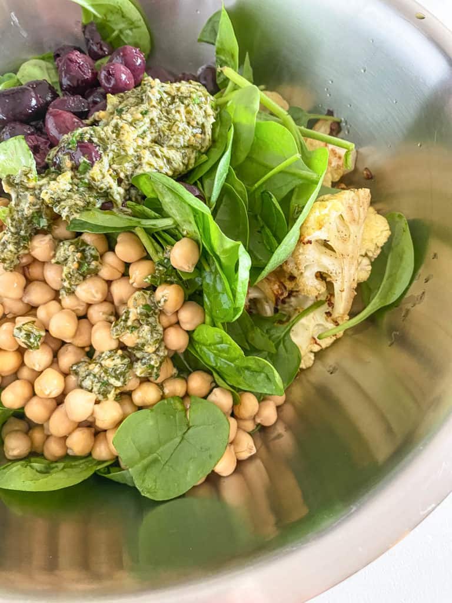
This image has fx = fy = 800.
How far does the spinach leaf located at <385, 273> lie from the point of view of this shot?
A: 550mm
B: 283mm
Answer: B
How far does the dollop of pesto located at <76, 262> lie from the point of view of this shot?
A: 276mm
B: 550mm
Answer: A
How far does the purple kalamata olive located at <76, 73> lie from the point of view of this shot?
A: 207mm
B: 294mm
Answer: B
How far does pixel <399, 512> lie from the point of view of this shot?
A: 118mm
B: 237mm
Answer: B
